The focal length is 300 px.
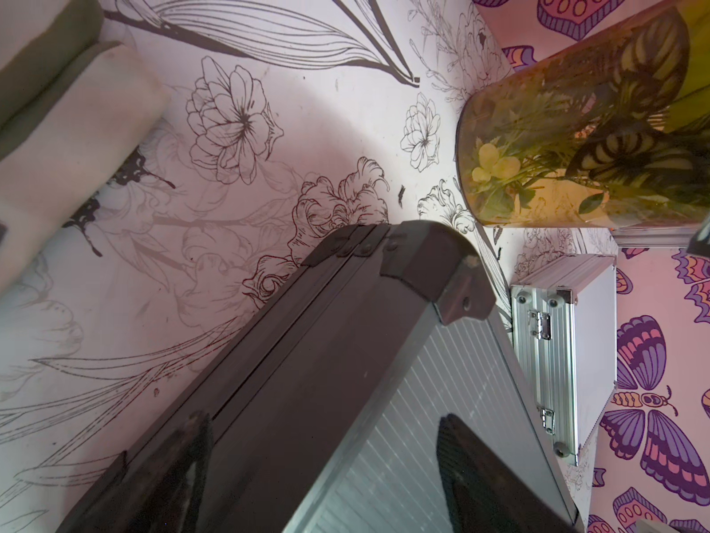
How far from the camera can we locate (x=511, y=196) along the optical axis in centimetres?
29.7

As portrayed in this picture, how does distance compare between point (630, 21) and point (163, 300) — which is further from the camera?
point (630, 21)

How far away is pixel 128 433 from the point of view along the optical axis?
0.138 metres

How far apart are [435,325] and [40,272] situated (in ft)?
0.553

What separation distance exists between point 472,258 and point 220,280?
132mm

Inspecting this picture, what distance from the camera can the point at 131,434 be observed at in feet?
0.455

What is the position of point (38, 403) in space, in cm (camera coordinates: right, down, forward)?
(-13.5, 5.5, 11.6)

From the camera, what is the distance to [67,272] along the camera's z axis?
12.0cm

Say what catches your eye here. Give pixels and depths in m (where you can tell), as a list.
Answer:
- small silvery case (579, 359): 0.387 m
- large grey case (308, 369)

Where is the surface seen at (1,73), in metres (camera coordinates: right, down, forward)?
(-0.133, -0.068, 0.098)

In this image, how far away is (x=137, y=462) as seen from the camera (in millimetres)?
125

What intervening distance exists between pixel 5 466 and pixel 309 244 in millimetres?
170

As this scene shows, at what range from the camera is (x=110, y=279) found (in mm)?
131

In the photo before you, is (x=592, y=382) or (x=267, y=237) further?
(x=592, y=382)

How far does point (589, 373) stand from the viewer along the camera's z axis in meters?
0.418

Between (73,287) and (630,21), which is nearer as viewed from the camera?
(73,287)

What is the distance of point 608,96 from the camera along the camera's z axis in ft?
0.742

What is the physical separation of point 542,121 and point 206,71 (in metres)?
0.258
